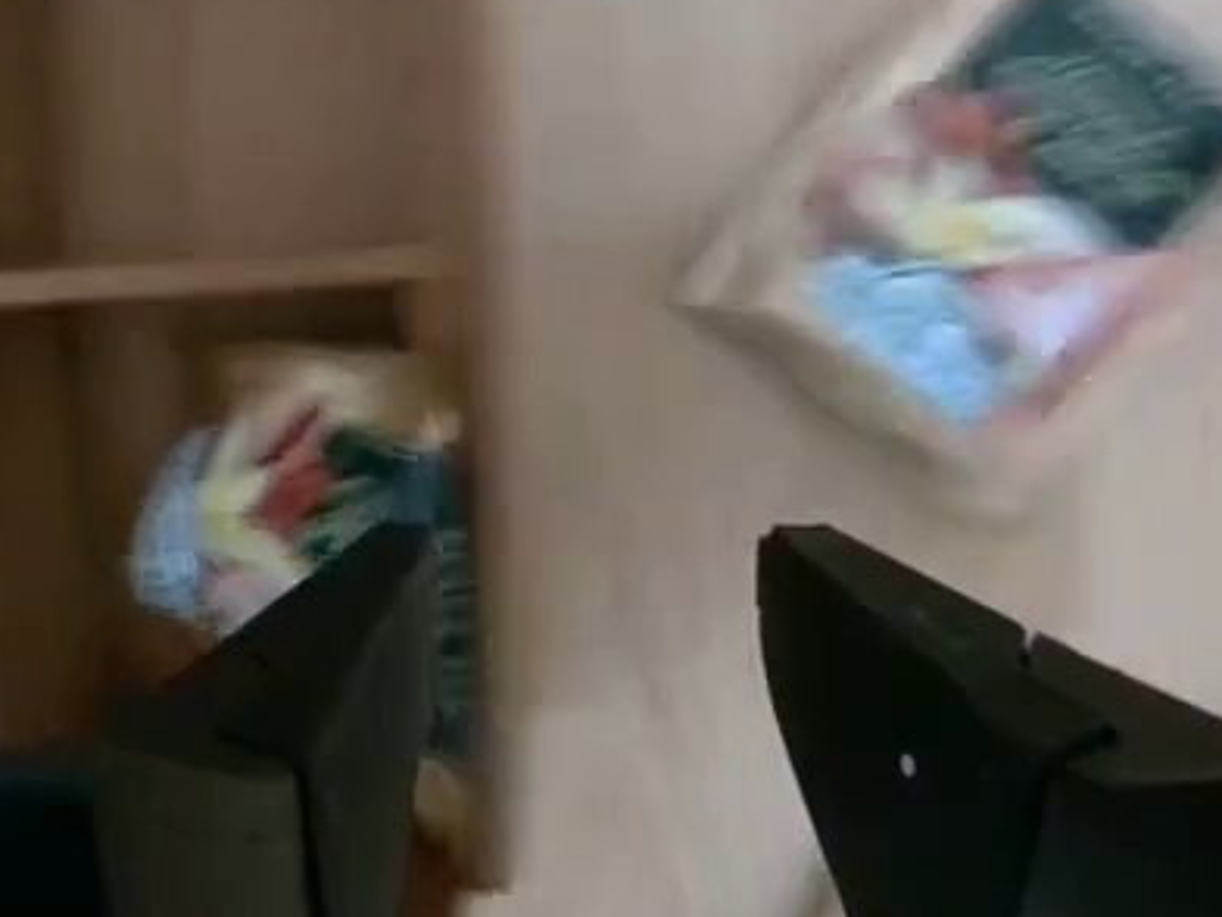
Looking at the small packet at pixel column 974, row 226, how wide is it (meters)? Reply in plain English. A grasp on the small packet at pixel column 974, row 226 requires a jaw opening of about 0.077 meters.
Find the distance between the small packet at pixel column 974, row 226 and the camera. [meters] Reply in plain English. In camera coordinates, the small packet at pixel column 974, row 226 has a depth of 0.156 meters.
